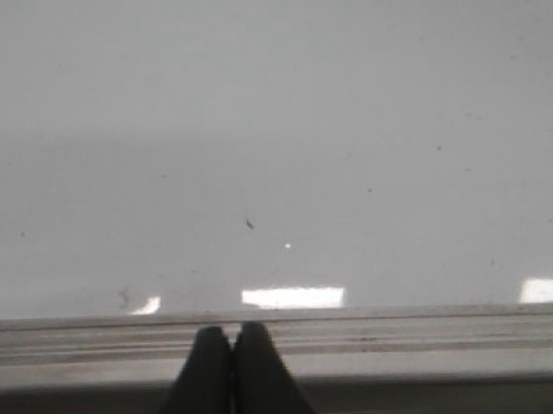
**What lateral correction lines the TCP up with the rail at <463, 336>? (in cm)**
Right by 6.3 cm.

**How far forward until the jaws are level with the rail at <463, 336>? (in cm)**
Approximately 5.1 cm.

